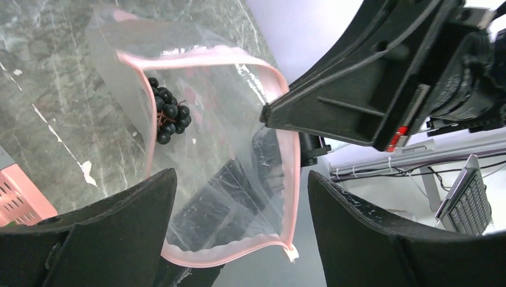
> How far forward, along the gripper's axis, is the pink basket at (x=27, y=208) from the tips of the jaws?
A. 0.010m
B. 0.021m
A
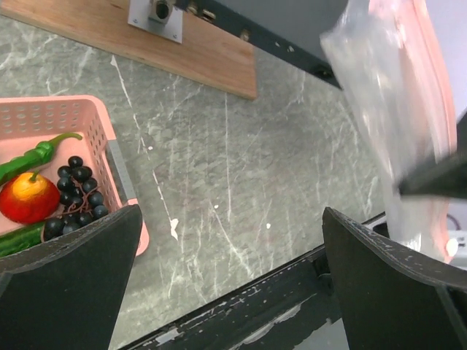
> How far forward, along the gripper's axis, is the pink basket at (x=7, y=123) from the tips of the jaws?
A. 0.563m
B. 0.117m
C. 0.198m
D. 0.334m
C
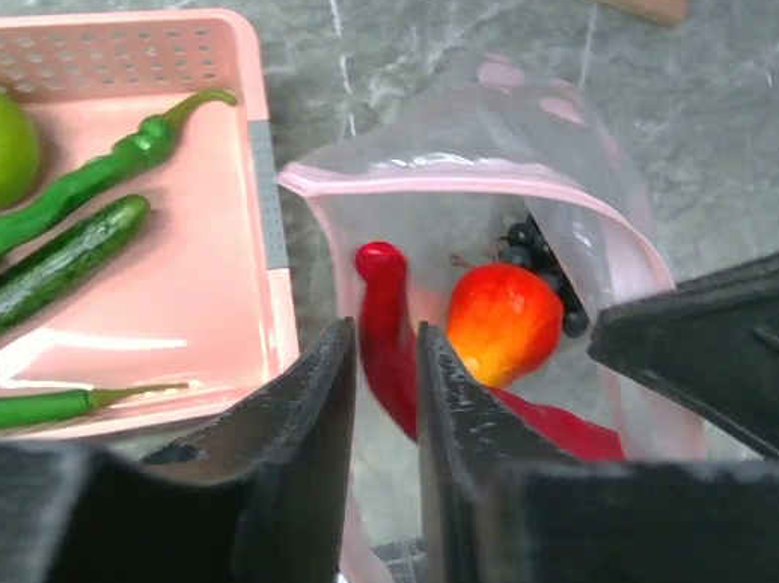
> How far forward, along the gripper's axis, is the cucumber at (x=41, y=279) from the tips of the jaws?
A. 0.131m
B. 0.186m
A
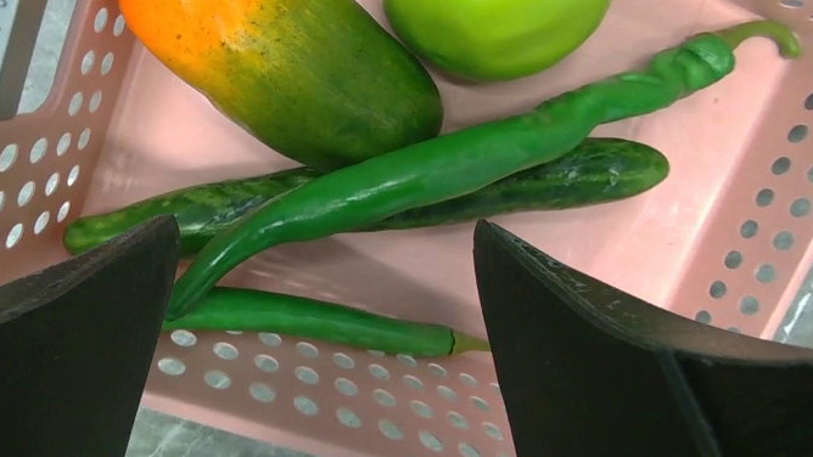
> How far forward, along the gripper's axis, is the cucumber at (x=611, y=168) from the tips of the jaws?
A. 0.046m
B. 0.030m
A
